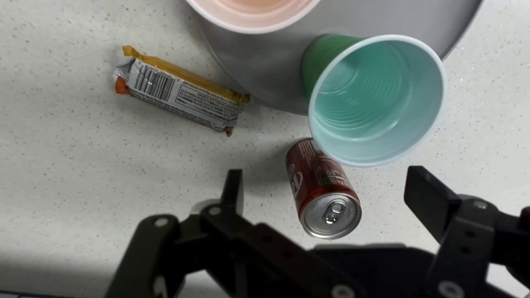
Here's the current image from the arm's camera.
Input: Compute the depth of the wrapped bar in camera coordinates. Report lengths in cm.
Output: 28.3 cm
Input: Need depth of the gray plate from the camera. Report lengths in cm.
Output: 29.9 cm
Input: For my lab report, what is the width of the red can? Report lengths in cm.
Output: 5.3 cm
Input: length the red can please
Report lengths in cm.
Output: 11.0 cm
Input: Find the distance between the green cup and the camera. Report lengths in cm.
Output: 26.2 cm
